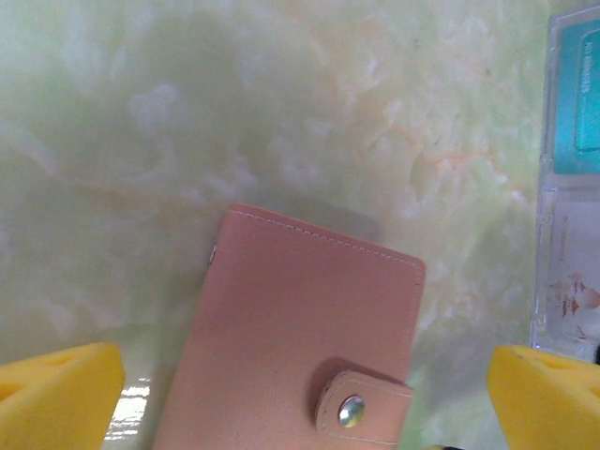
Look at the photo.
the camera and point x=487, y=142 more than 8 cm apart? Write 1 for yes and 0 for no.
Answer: 1
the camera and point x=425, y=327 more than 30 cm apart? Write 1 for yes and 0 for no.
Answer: 0
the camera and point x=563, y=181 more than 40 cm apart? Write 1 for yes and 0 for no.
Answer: 0
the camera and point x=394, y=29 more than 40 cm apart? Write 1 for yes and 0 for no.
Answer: 0
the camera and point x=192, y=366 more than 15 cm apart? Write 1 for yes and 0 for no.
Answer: 0
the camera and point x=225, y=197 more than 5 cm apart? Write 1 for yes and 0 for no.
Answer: 1
